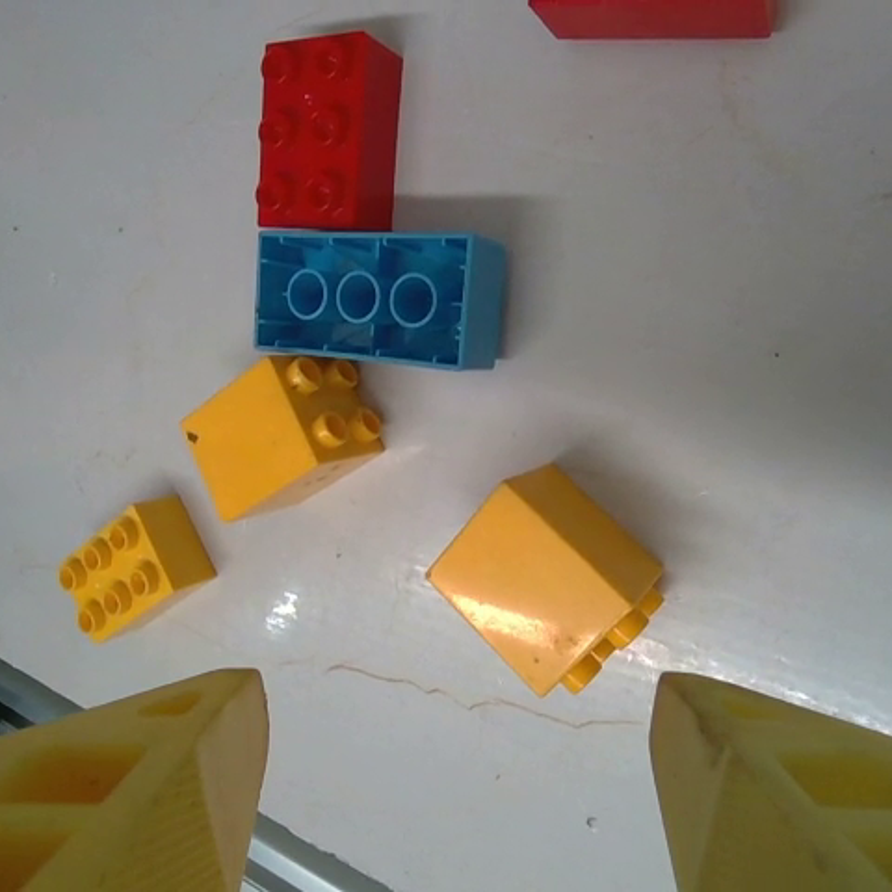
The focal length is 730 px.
Prompt: In the picture, would the tilted yellow brick near (547, 577) be moved right or left to get to the overturned blue brick near (376, 298)?
Response: left

Prompt: Is the gripper to the right or left of the red brick near (329, 127) in the image?
Response: right

Prompt: If the robot picked up the overturned blue brick near (376, 298) and carried it over to the red brick near (329, 127), would it move up or down in the image?
Response: up

Prompt: The overturned blue brick near (376, 298) doesn't move. Which direction in the frame, up or down, does the tilted yellow brick near (547, 577) have to travel to reach it?
Response: up

